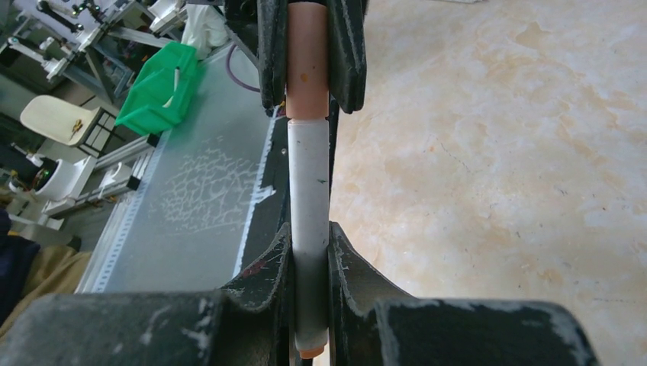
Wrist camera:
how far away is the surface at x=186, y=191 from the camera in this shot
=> It's 595mm away.
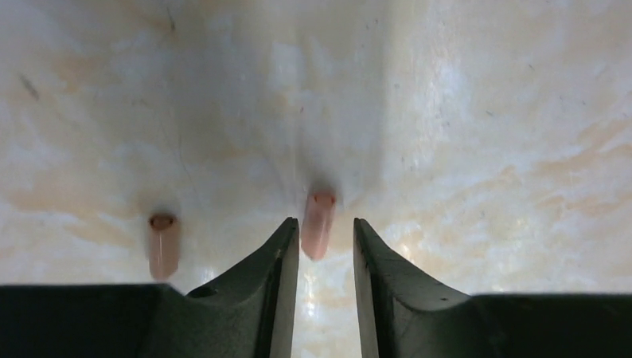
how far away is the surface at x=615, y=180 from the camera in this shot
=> It's 164mm away.
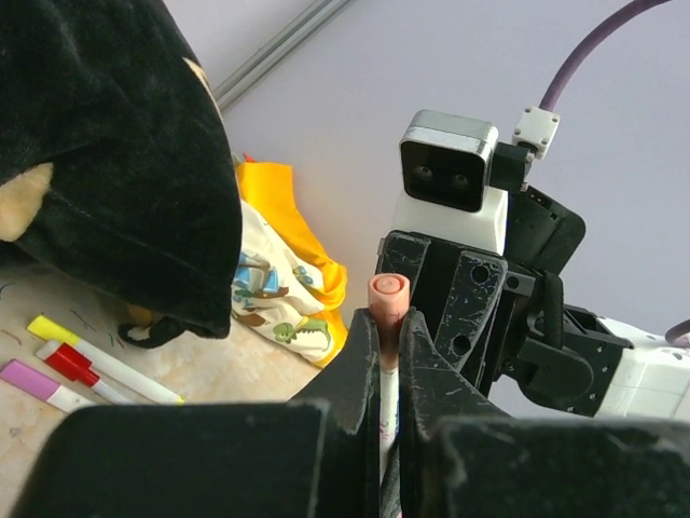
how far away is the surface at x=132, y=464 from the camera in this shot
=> It's 33mm away.
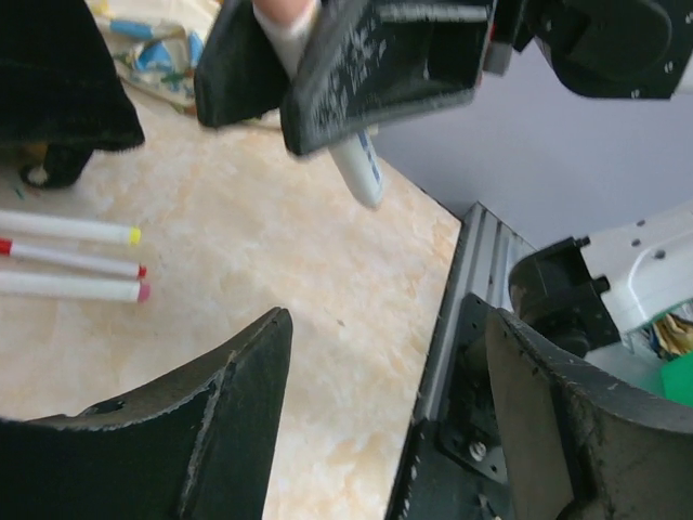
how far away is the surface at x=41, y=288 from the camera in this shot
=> It's 277mm away.
